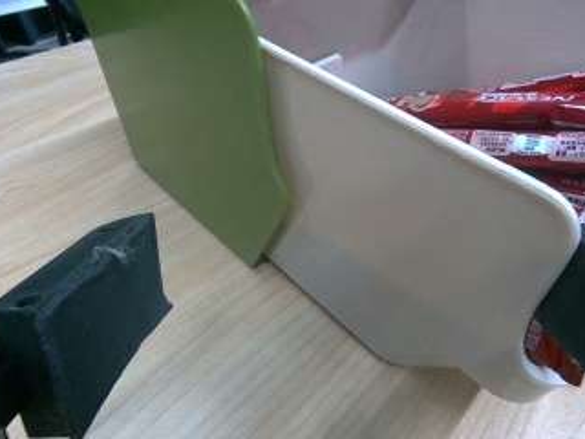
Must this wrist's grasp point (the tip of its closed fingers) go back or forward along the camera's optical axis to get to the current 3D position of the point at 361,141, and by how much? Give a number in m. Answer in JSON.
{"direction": "back", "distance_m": 0.022}

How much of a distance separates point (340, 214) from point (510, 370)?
0.06 m

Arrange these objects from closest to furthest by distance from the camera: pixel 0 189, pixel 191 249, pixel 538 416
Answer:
pixel 538 416
pixel 191 249
pixel 0 189

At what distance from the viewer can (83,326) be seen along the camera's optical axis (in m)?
0.07

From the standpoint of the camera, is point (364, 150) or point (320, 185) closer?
point (364, 150)

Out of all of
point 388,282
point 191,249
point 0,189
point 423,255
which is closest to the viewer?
point 423,255

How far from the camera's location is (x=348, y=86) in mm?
87

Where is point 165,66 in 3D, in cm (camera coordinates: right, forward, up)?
(-5.0, 15.7, 6.0)

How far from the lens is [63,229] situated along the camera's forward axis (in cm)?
22.4

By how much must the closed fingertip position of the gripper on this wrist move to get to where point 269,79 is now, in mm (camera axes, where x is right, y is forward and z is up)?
(-21, 4, 49)

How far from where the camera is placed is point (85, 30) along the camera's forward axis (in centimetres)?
93.1

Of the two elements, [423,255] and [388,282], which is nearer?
[423,255]

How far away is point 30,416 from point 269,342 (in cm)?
11.7

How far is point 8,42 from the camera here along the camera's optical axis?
1692 mm

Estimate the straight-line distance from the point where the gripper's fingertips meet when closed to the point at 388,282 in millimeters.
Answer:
20

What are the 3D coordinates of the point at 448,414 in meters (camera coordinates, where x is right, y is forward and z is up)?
(0.061, 0.152, -0.076)

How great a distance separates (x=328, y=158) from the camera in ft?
0.34

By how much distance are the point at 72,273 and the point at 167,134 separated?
0.14 meters

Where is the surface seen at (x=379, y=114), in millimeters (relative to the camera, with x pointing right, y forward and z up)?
(18, 83, 22)

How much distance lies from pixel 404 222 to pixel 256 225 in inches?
3.32

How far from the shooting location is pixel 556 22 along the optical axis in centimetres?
16.7

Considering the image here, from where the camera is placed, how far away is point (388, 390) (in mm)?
158

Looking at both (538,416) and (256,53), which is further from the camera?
(538,416)

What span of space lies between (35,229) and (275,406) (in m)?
0.17

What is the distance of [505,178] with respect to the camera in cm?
6.9

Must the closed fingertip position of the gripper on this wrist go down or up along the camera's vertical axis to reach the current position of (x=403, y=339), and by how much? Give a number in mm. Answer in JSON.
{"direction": "down", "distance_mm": 34}

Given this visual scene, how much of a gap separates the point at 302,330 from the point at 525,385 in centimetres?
9.7
